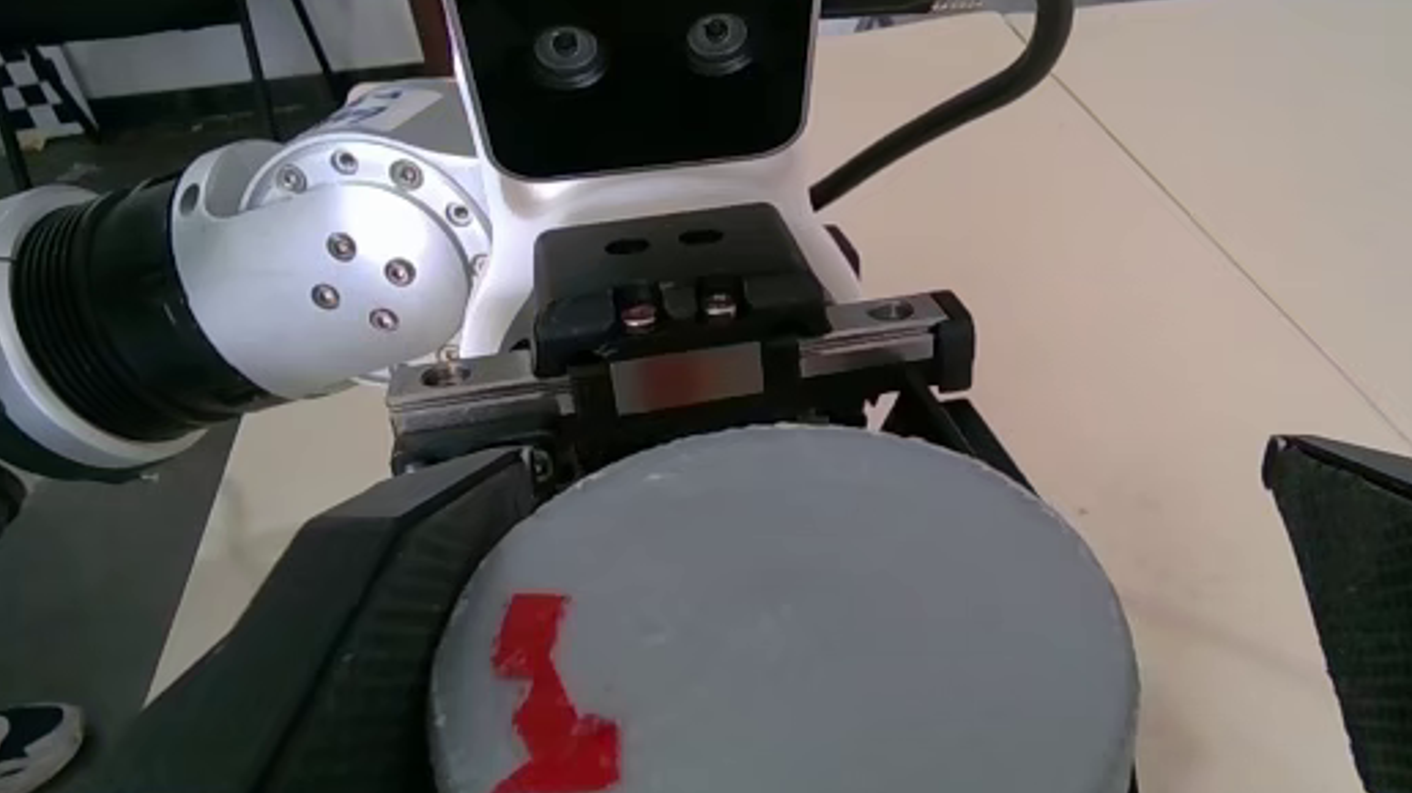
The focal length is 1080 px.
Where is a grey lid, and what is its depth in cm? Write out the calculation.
Location: (786, 715)
Edge pixels: (430, 734), (1134, 734)
Apparent size = 1134 - 430 = 704 px
Physical size ≈ 4.4 cm
Depth = focal length × physical size / apparent size = 1080 × 4.4 / 704 = 6.8 cm
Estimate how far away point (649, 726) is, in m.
0.07
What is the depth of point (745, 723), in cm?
6.7
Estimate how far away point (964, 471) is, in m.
0.09
